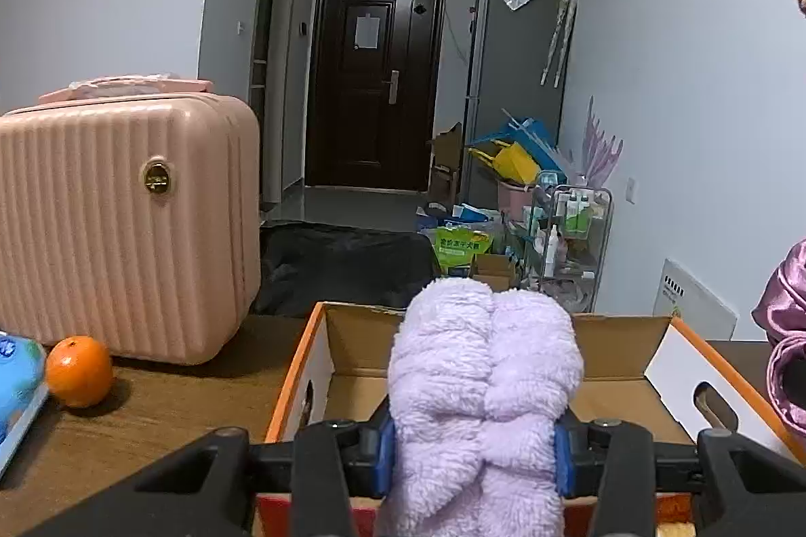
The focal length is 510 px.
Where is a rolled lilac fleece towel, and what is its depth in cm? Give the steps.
Position in the image: (481, 386)
Edges: (390, 406), (559, 417)
Size in the image = √((559 − 390)² + (417 − 406)²) = 169 px
True size ≈ 4.4 cm
Depth = focal length × true size / size in the image = 510 × 4.4 / 169 = 13.3 cm
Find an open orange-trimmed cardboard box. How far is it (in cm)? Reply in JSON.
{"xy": [613, 393], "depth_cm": 46.1}
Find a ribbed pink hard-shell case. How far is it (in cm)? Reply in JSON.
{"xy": [116, 224], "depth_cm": 34.1}
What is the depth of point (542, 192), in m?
2.146
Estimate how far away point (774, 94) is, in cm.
96.5
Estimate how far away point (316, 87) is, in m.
4.356
